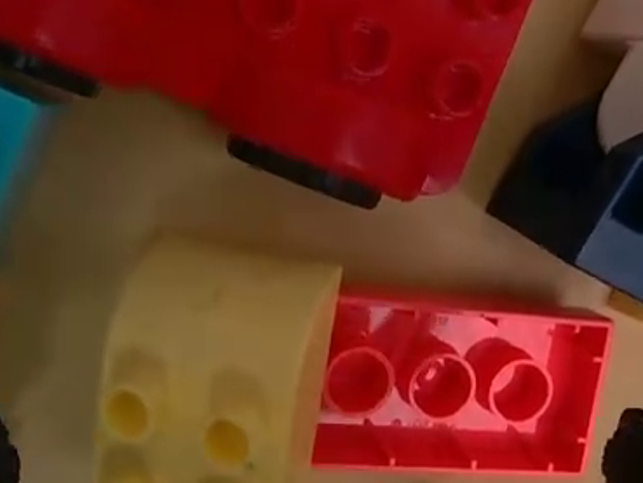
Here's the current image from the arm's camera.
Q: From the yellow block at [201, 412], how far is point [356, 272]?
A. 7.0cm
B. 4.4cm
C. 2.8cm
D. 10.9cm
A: B
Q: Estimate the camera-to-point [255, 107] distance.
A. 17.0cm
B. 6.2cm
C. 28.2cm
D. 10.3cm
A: D
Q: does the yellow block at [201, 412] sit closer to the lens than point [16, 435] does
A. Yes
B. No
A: A
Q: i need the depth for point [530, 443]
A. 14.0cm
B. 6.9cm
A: A
